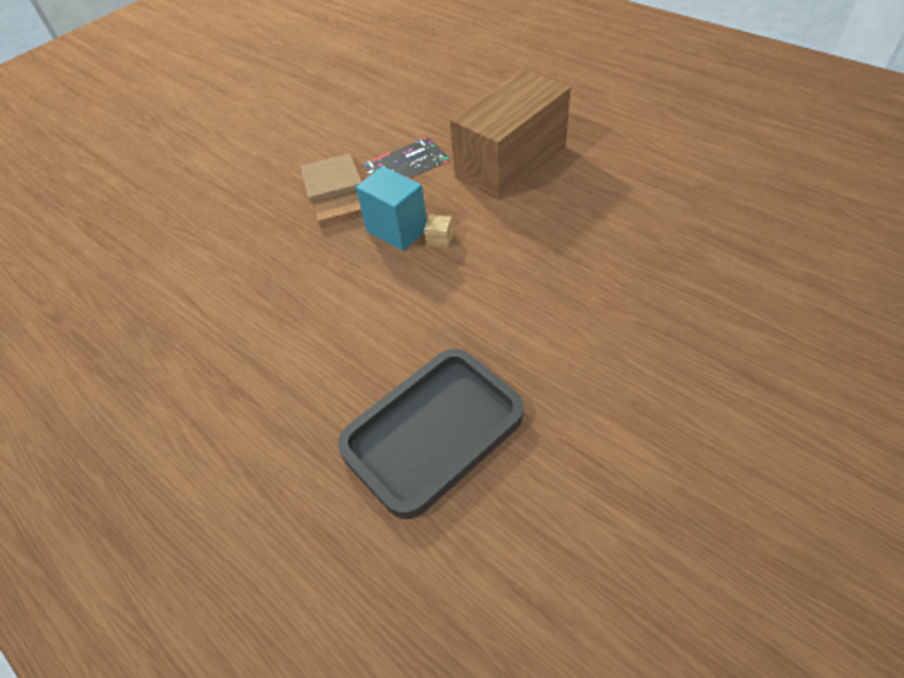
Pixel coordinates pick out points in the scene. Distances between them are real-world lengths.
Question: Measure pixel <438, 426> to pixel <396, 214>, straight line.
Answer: About 8.1 in.

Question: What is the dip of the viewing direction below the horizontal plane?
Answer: About 52 deg.

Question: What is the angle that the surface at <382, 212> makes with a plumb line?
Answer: About 1 deg.

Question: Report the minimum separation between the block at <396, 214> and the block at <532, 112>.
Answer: About 3.0 in.

